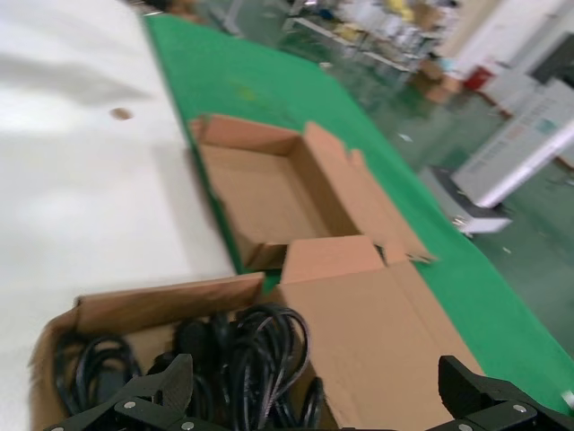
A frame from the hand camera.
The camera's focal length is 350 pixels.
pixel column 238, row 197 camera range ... 51 centimeters.
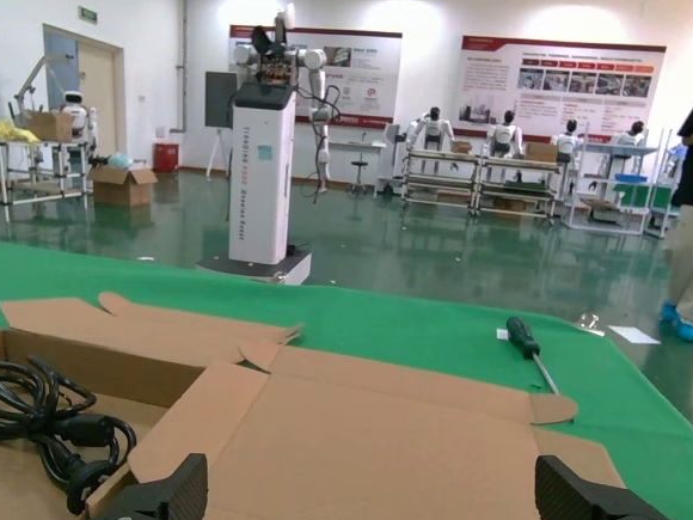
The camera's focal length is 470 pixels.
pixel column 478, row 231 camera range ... 526 centimeters.
